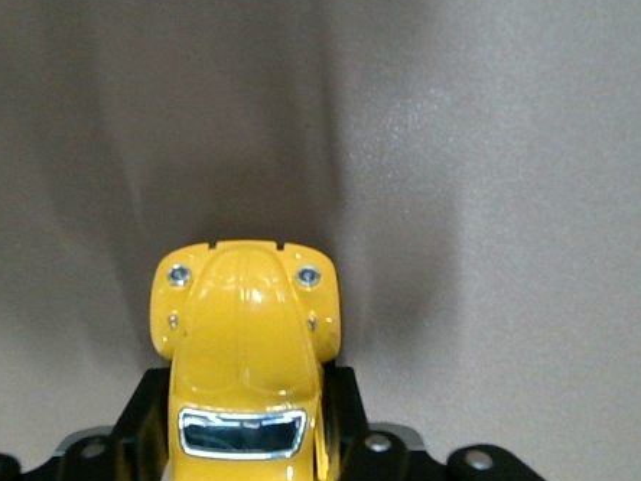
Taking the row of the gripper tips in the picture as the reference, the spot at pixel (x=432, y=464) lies below it.
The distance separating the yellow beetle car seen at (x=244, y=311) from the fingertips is 4.9cm.
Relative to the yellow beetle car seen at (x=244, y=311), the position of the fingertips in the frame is lower.
